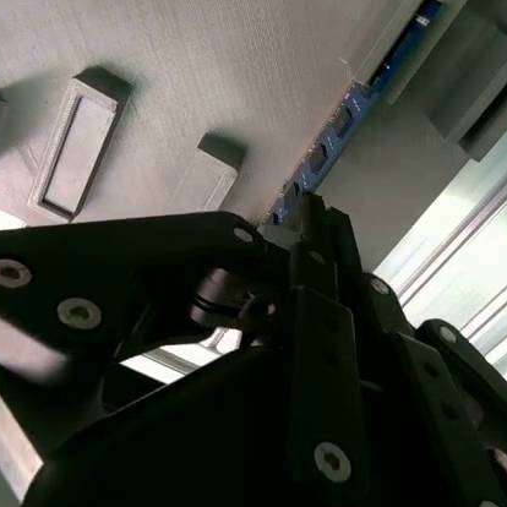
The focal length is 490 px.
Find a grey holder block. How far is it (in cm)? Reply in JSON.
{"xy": [96, 96], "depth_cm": 16.4}
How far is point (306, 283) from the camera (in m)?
0.11
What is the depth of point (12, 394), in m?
0.07
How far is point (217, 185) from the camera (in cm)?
18.0
